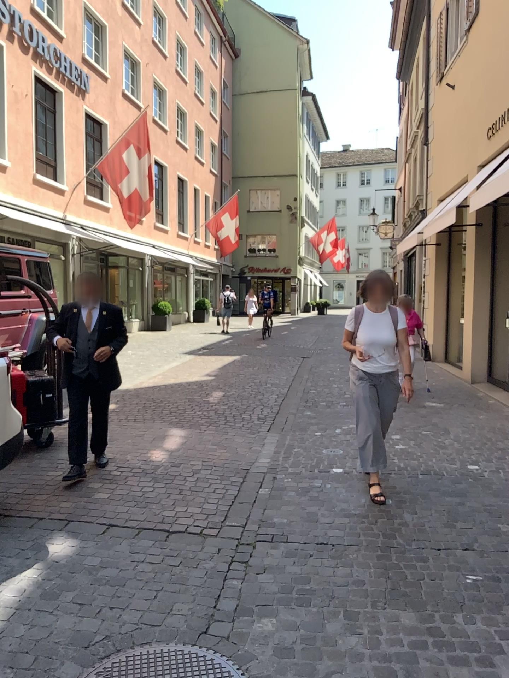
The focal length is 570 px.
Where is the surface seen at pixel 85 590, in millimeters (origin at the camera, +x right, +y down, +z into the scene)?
(-871, 1295, 2896)

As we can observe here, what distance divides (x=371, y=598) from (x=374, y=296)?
7.36ft

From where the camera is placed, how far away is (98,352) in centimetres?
462

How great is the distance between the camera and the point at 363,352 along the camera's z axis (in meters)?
4.41

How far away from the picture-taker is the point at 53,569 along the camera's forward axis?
10.2ft

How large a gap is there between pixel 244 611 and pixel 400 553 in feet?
3.52

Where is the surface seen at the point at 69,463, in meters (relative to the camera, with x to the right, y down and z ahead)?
(-1.51, 1.03, 4.60)

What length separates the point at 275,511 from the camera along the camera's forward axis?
400 cm

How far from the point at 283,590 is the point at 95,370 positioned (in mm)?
2472

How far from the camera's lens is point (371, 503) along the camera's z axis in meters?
4.11

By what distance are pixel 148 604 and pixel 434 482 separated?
2.59 m

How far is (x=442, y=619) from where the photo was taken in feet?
8.72

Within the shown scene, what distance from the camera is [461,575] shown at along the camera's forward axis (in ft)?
10.1

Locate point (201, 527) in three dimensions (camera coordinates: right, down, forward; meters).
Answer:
(-0.35, 1.24, 3.71)

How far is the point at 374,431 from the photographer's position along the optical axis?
176 inches

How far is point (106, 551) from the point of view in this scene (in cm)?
333
